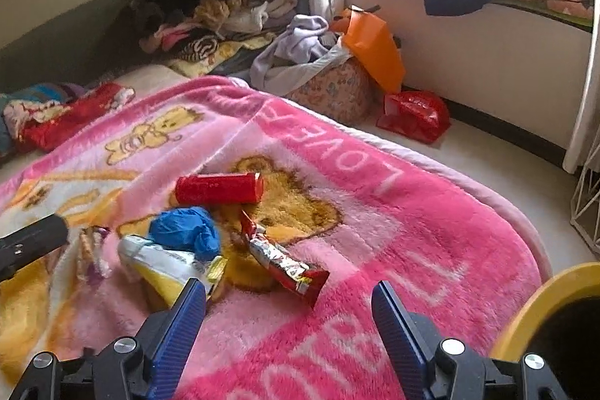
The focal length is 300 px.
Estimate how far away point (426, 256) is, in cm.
22.4
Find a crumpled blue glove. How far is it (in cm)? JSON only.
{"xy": [185, 231], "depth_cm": 24.3}
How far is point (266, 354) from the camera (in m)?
0.18
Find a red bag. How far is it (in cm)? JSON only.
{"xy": [415, 114], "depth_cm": 124.2}
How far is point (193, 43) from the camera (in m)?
1.38
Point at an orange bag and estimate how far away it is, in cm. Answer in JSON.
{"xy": [373, 42], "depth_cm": 119.6}
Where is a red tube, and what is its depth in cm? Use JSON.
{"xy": [220, 187], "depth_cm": 30.4}
